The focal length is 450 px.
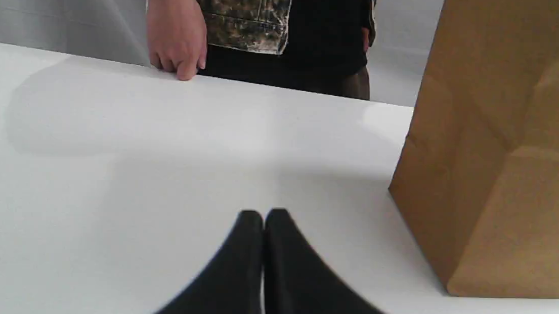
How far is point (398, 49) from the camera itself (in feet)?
3.72

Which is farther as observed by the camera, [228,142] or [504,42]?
[228,142]

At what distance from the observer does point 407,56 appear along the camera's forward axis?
3.783ft

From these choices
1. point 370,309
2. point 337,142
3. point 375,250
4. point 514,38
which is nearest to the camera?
point 370,309

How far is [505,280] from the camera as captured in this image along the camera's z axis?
0.35 metres

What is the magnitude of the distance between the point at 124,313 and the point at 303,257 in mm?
244

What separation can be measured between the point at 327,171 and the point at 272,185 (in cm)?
7.3

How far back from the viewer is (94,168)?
1.386 ft

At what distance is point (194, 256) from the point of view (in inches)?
13.76

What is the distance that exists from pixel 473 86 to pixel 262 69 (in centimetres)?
45.9

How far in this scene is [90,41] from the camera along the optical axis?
3.437ft

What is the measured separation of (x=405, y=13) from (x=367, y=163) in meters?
0.68

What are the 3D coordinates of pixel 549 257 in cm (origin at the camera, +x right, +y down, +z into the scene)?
(19.3, 7.2, 34.2)

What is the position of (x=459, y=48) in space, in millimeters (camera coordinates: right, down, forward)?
(130, -78, 333)

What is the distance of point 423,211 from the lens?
0.40m

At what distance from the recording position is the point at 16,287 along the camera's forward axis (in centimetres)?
29.8

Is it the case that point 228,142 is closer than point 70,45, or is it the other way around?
point 228,142

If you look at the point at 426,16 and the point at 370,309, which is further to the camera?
the point at 426,16

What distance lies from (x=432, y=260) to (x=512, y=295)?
0.201 feet

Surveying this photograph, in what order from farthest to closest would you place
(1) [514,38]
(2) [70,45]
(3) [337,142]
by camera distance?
(2) [70,45] → (3) [337,142] → (1) [514,38]

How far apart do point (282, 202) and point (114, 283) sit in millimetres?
172

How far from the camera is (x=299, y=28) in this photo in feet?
2.33

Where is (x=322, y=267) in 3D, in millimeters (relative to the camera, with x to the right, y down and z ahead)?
(8, 21, 88)
